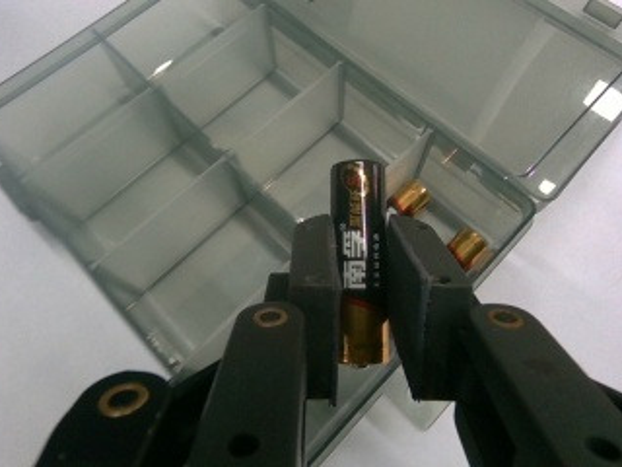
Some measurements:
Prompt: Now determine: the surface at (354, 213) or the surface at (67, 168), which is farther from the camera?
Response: The surface at (67, 168).

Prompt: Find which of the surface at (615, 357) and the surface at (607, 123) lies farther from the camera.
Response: The surface at (607, 123).

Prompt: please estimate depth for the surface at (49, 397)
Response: 0.176 m.

